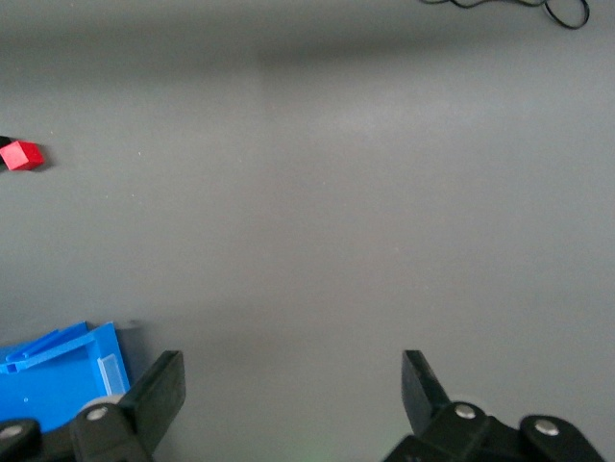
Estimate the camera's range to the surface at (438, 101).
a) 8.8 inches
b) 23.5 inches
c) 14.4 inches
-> b) 23.5 inches
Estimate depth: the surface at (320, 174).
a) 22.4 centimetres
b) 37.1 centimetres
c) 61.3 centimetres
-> c) 61.3 centimetres
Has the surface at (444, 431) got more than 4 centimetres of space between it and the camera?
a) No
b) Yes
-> b) Yes
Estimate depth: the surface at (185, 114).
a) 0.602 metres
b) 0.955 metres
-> a) 0.602 metres
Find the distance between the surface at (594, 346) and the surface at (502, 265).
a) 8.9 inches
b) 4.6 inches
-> a) 8.9 inches
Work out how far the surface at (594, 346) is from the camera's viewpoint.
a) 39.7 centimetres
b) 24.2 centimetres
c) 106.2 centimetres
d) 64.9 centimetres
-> d) 64.9 centimetres
